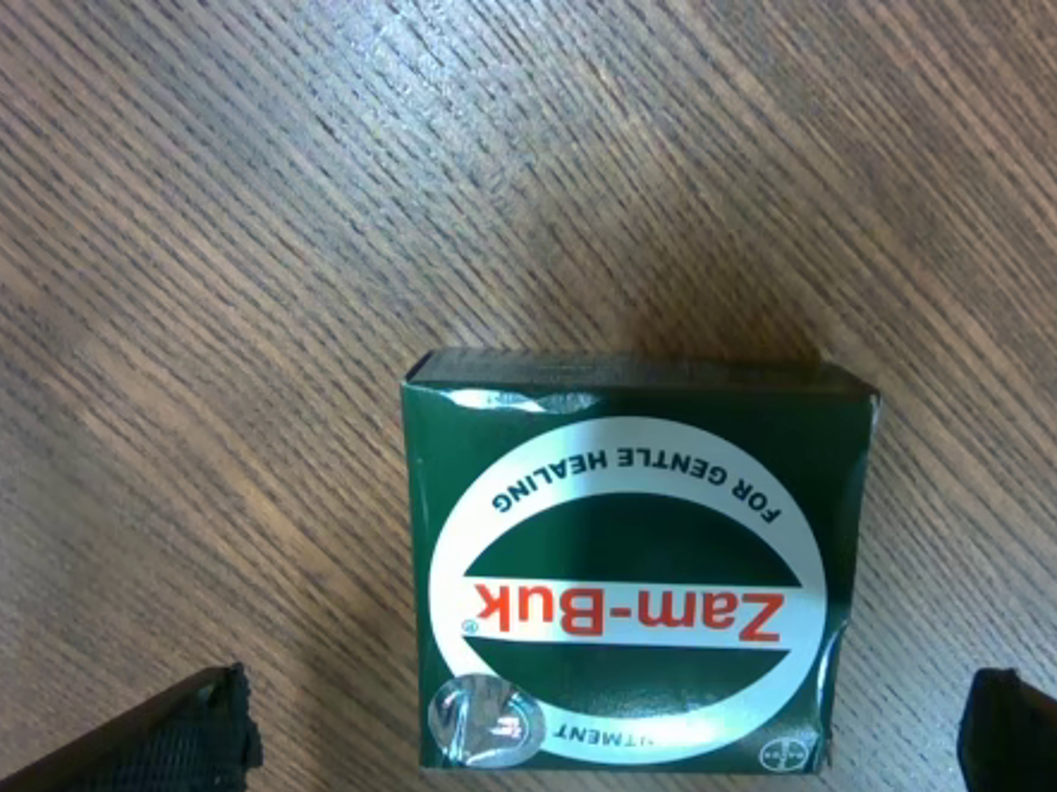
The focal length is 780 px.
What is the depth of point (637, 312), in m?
0.127
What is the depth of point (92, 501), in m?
0.132
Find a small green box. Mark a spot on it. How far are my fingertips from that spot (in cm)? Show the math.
Where the fingertips would meet: at (605, 707), depth ≈ 9.5 cm
Small green box: at (639, 486), depth ≈ 10.7 cm
Forward = object depth − fingertip depth = 10.7 − 9.5 = 1.2 cm
Right of the fingertips ≈ 0.5 cm
Down from the fingertips ≈ -2.6 cm
Distance = √(forward² + right² + down²) = √(1.2² + 0.5² + (-2.6)²) = 2.9 cm
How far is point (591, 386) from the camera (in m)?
0.106
